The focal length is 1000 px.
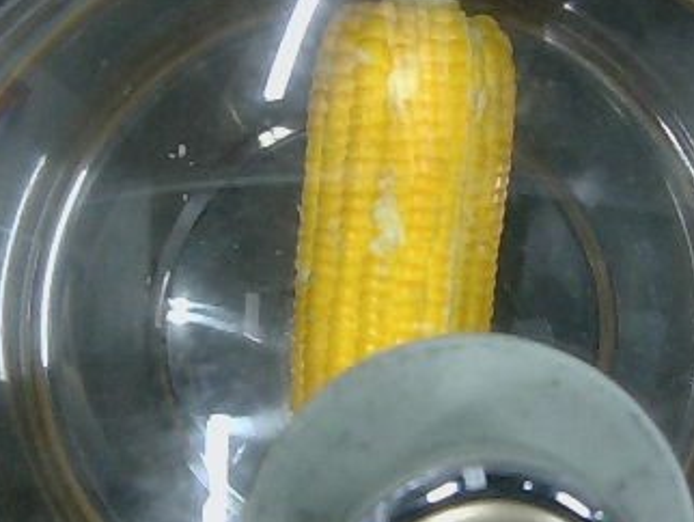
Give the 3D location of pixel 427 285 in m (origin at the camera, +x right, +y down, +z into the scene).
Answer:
(0.019, 0.006, 0.234)

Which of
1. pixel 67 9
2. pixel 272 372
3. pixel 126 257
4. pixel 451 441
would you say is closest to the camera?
pixel 451 441

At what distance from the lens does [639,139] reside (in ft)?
0.848

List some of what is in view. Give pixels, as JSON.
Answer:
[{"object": "glass", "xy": [399, 208]}]

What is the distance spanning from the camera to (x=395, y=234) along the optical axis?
23.2 cm

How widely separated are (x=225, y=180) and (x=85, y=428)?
74mm

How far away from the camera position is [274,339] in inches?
11.38

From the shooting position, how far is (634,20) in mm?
226

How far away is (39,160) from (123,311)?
0.187 ft

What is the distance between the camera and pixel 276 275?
287 millimetres

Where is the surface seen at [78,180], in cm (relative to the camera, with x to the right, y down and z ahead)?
(-6.4, -2.0, 24.4)

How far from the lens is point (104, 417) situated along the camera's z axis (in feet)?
0.882

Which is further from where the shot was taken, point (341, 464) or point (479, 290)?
point (479, 290)

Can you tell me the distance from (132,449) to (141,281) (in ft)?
0.147

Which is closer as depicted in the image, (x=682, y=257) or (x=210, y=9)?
(x=210, y=9)

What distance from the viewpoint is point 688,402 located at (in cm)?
27.2

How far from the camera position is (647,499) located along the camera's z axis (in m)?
0.151

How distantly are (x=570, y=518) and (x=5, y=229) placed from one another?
5.95 inches
